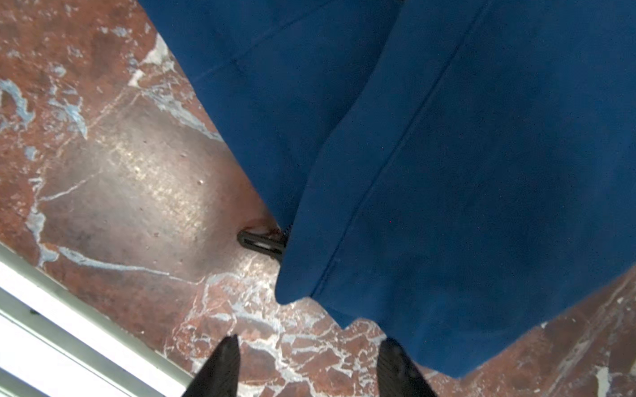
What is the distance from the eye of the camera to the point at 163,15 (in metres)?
0.107

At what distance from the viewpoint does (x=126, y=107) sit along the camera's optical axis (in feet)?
0.376

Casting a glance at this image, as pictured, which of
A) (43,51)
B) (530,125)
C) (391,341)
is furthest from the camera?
(530,125)

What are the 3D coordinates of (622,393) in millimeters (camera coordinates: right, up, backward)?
(205, -122, -221)

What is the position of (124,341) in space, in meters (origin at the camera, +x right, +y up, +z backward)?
(-0.088, -0.061, -0.138)

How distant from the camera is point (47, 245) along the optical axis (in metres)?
0.122

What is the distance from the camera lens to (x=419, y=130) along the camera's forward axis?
12.3cm

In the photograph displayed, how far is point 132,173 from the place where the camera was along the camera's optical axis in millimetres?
122

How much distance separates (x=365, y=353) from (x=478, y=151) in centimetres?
11.2

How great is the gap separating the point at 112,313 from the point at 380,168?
13.2 cm

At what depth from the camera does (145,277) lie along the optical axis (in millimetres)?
134

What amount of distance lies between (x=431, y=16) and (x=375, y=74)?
0.028m

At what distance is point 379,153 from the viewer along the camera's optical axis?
12.4 cm

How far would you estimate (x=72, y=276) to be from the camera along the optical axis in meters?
0.127

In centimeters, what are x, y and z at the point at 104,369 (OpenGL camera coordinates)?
(-9.8, -7.3, -13.9)

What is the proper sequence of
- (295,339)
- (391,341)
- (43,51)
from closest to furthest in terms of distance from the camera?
(391,341), (43,51), (295,339)

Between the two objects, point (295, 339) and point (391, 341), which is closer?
point (391, 341)

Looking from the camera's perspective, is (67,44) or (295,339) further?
(295,339)

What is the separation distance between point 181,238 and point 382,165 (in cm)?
9.2

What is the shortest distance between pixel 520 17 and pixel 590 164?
6.7cm

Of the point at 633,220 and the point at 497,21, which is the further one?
the point at 633,220

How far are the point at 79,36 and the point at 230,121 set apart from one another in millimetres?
61

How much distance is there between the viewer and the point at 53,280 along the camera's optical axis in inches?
4.97
